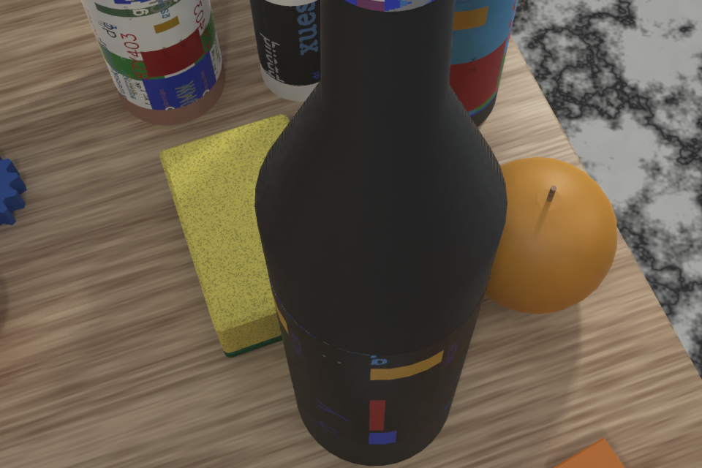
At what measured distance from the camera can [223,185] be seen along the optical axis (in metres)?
0.445

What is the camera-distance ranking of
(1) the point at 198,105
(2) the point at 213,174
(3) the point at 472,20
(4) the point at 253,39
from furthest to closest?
(4) the point at 253,39 → (1) the point at 198,105 → (2) the point at 213,174 → (3) the point at 472,20

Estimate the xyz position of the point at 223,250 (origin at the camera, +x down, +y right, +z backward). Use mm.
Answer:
(8, -61, -429)

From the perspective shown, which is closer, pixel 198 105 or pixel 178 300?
pixel 178 300

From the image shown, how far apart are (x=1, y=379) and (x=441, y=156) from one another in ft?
0.990

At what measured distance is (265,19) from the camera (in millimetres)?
460

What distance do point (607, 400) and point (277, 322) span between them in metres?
0.162

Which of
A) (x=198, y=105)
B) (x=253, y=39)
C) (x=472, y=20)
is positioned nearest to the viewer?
(x=472, y=20)

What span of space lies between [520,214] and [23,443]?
0.837 feet

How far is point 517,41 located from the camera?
139.6 centimetres

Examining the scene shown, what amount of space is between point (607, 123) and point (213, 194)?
99.6 centimetres

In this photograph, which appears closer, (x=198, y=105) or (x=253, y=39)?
(x=198, y=105)

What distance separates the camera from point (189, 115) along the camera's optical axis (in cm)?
50.4

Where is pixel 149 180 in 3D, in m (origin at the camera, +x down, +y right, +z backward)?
(-0.029, -0.110, -0.492)

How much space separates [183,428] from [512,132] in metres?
0.238

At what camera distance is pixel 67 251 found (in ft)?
1.550

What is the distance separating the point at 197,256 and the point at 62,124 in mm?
142

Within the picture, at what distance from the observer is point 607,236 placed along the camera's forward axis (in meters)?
0.408

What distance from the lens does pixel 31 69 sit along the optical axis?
528 mm

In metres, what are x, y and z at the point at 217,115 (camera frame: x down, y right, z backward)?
(-0.067, -0.076, -0.511)

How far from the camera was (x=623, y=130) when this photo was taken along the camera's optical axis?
131.8 cm

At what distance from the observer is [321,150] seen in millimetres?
228

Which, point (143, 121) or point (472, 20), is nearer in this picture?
point (472, 20)
